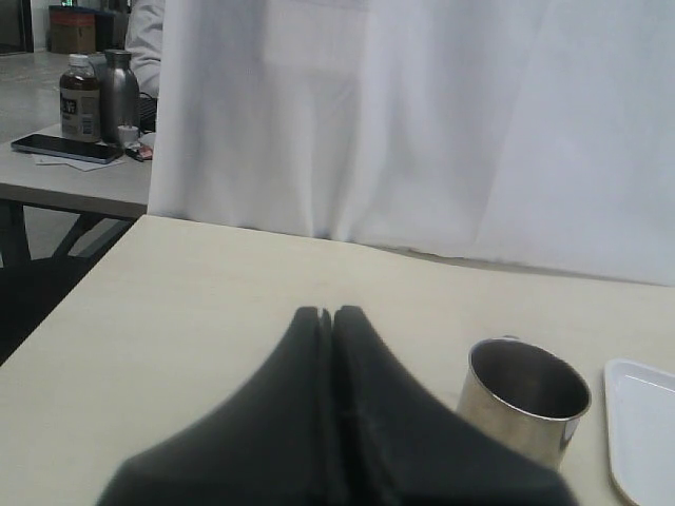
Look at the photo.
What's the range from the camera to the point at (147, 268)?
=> Approximately 559 millimetres.
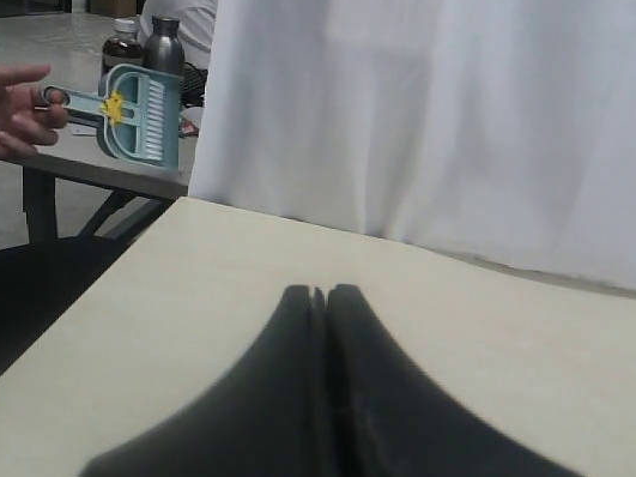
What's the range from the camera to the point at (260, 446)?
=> Approximately 62 millimetres.
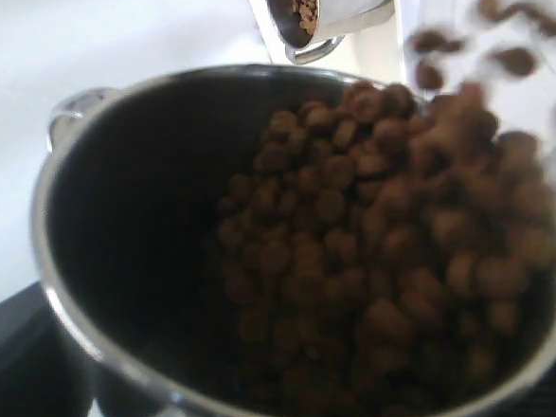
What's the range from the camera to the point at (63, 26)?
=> Approximately 490 millimetres.
